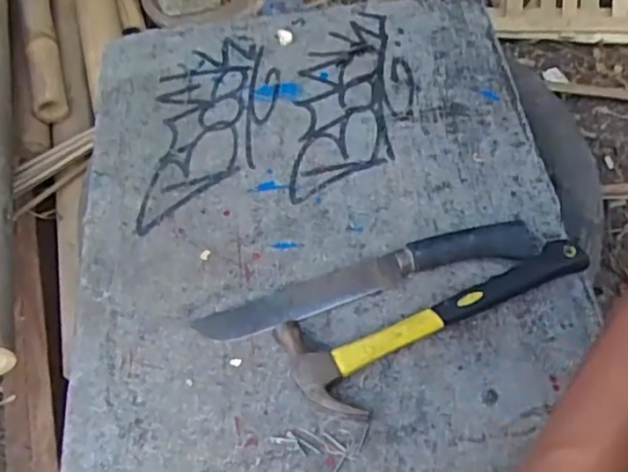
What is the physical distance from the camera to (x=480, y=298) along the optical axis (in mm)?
542

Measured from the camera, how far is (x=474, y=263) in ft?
1.87

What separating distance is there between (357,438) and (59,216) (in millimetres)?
570

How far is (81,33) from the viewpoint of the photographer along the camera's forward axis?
102.4 cm

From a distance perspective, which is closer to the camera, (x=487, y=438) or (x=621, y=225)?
(x=487, y=438)

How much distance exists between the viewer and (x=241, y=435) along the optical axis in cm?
51.2

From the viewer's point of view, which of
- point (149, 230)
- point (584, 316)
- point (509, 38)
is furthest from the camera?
point (509, 38)

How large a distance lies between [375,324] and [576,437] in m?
0.25

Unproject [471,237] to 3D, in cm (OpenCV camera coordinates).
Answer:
(13.7, 0.1, 56.6)

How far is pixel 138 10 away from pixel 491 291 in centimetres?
85.7

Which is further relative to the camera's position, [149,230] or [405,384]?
[149,230]

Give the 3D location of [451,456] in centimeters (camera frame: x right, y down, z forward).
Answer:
(10.5, 16.8, 49.5)

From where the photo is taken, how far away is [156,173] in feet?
2.13

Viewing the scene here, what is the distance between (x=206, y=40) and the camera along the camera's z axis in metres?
0.74

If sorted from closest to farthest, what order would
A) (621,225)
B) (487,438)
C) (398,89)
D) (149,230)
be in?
(487,438), (149,230), (398,89), (621,225)

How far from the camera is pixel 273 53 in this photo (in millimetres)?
729

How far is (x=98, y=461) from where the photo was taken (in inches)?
19.92

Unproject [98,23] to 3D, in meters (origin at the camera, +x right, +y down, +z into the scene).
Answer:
(-0.349, -0.343, 1.053)

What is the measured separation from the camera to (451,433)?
0.50m

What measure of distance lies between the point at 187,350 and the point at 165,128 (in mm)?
250

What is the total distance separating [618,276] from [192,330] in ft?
1.98

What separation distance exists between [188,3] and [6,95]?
1.279ft

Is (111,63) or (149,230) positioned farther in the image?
(111,63)
